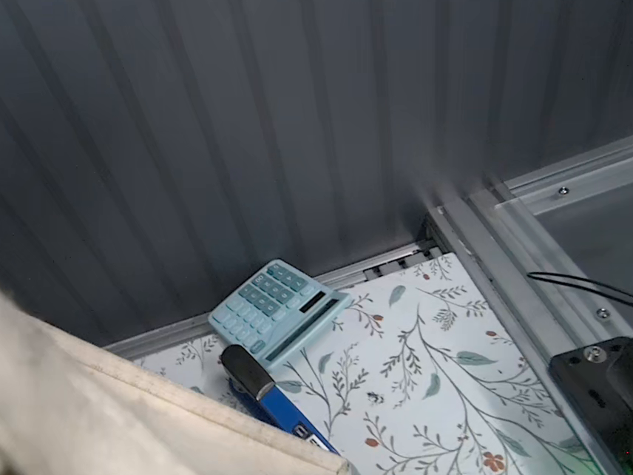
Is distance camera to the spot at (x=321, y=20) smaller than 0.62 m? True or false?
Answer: true
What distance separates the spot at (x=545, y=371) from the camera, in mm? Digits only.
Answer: 518
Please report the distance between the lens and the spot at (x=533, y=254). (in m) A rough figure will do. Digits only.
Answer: 0.61
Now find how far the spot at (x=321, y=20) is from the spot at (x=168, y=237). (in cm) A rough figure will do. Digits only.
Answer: 26
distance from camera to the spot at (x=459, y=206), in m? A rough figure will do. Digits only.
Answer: 0.67
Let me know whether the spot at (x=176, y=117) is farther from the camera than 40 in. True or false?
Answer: false
